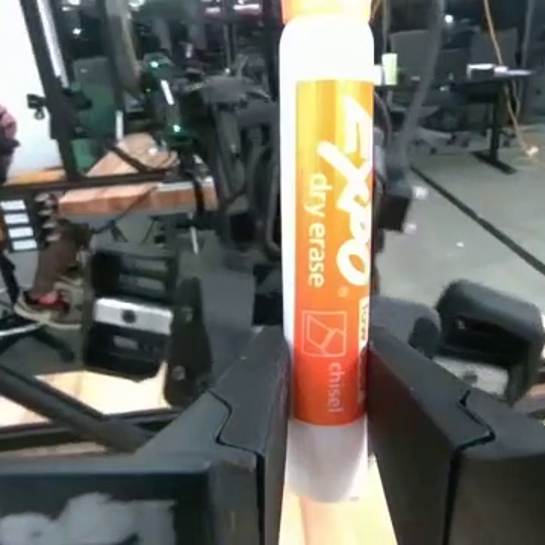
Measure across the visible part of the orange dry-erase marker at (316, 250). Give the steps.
Actual span ~ 1.6 cm
Endpoints: (283, 250), (370, 250)
Apparent span = 370 - 283 = 87 px
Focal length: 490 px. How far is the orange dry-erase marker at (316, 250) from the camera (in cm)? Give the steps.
Depth = focal length * actual span / apparent span = 490 * 1.6 / 87 = 9.0 cm
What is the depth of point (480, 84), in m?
4.240
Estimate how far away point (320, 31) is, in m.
0.088
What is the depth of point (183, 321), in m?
0.185
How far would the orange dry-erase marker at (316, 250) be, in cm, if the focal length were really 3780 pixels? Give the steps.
Depth = focal length * actual span / apparent span = 3780 * 1.6 / 87 = 69.5 cm
